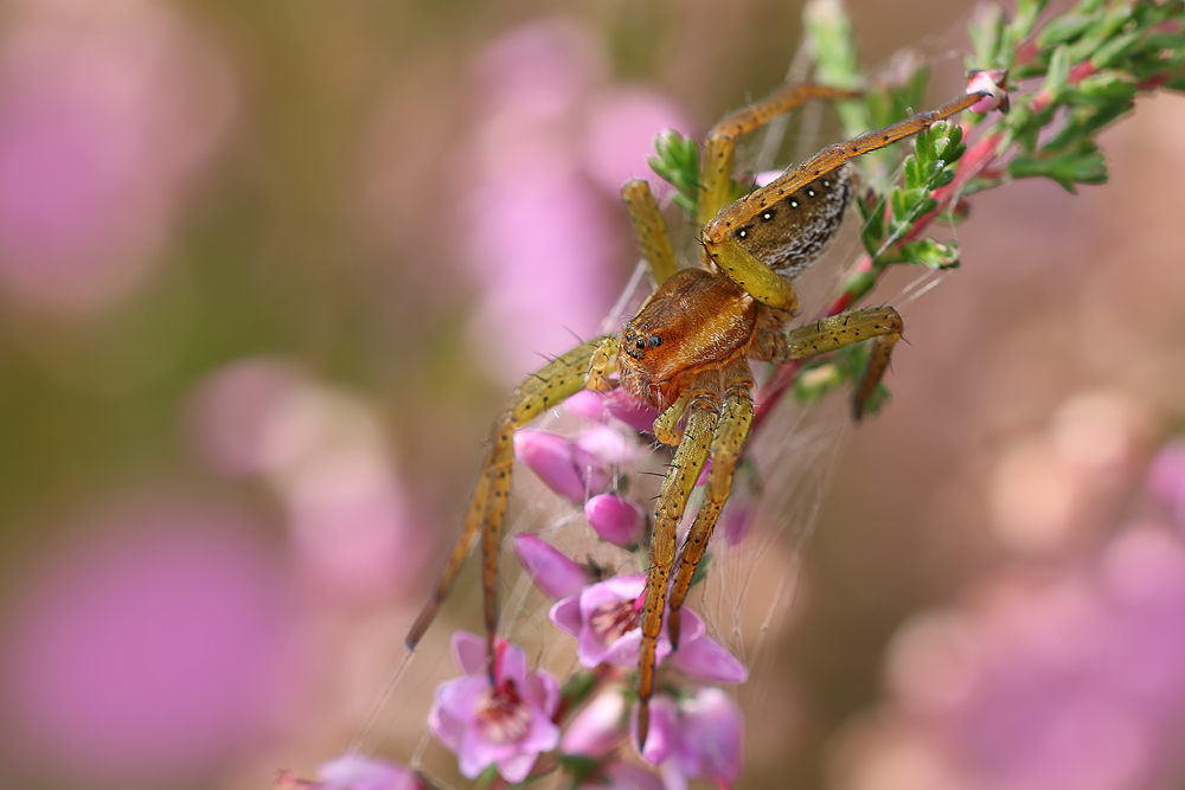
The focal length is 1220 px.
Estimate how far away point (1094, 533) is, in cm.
5.9
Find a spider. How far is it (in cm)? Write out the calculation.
Pixel: (700, 348)
Edges: (492, 656), (857, 92)
Size in the image = √((857 − 492)² + (656 − 92)²) = 672 px
Real size ≈ 2.3 cm
Distance = focal length × real size ÷ size in the image = 1220 × 2.3 ÷ 672 = 4.2 cm
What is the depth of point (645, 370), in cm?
4.1
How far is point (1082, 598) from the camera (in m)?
0.061
